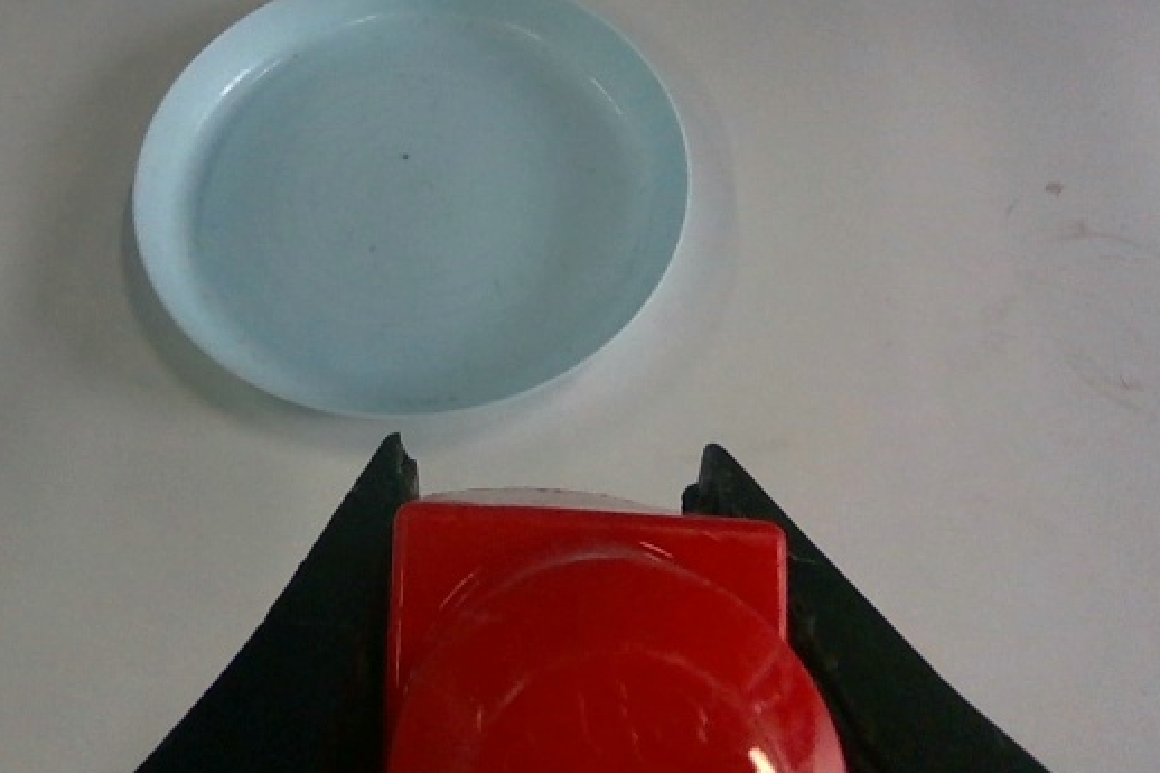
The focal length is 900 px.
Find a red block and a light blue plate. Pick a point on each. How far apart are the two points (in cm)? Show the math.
Red block: at (587, 664), depth ≈ 6.2 cm
Light blue plate: at (410, 182), depth ≈ 31.1 cm
Gap in the image plane ≈ 6.3 cm
Depth gap = 31.1 - 6.2 = 24.9 cm
Total distance = √(gap in the image plane² + depth gap²) = √(6.3² + 24.9²) = 25.7 cm
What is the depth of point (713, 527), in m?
0.071
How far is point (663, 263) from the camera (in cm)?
27.9
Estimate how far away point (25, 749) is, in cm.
22.5
